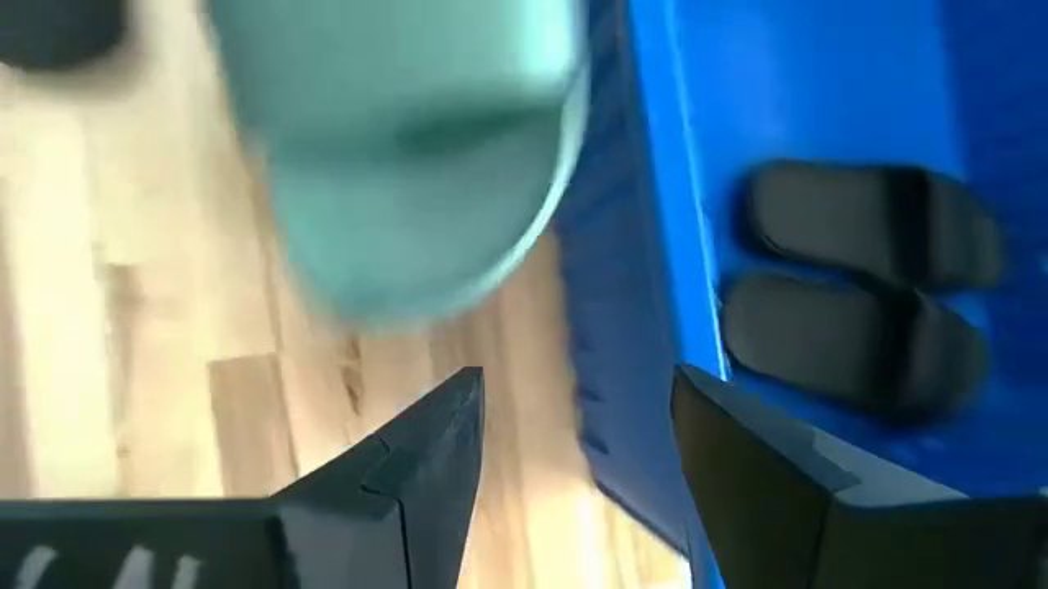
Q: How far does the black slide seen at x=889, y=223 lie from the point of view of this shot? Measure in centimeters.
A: The range from the camera to the black slide seen at x=889, y=223 is 42.8cm.
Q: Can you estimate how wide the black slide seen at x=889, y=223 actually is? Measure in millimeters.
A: The real width of the black slide seen at x=889, y=223 is roughly 91mm.
